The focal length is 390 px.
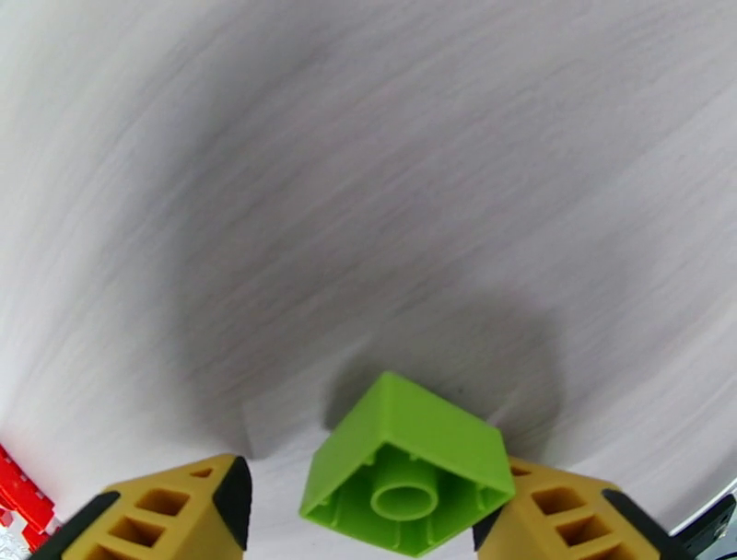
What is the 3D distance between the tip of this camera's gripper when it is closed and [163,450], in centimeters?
6.4

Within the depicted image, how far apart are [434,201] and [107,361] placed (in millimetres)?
92

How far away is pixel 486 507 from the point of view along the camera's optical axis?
62mm

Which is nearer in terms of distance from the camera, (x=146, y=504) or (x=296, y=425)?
(x=146, y=504)

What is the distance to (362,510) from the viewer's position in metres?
0.073

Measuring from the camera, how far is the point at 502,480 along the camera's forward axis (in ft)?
0.204

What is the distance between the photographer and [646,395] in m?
0.076

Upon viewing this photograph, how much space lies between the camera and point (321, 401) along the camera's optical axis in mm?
82

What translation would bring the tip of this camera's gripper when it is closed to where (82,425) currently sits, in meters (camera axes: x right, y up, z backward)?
(-0.102, -0.001, -0.010)

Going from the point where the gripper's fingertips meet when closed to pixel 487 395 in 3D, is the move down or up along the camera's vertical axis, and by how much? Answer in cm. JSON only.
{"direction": "up", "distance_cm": 2.4}

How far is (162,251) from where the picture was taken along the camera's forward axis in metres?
0.073

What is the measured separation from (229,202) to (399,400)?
0.156 feet

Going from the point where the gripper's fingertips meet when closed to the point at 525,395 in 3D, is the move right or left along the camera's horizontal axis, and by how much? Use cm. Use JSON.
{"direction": "right", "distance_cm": 3.3}

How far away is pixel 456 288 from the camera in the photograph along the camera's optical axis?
7.1 cm

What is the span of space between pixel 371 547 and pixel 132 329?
0.099 metres

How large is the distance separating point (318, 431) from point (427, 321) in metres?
0.038

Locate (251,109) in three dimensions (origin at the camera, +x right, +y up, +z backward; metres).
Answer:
(-0.020, 0.031, -0.061)

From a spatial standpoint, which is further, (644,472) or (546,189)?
(644,472)

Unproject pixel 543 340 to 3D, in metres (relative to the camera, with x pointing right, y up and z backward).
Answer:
(0.036, -0.012, -0.073)

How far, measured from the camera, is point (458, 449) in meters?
0.064

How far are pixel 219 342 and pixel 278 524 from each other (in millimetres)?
70

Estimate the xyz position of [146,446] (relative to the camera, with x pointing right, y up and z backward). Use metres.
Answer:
(-0.068, -0.050, -0.097)

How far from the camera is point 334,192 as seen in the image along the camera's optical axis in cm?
6.6

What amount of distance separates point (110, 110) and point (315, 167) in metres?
0.049
